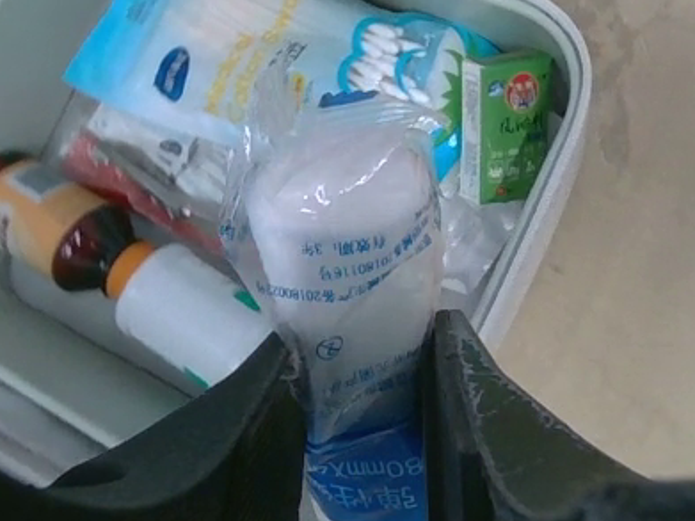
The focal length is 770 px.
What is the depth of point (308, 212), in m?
0.112
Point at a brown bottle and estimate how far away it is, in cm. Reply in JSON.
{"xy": [31, 212], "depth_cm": 33.8}
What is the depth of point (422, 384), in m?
0.134
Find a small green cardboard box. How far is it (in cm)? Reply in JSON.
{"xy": [507, 80], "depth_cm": 29.1}
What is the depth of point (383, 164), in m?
0.115
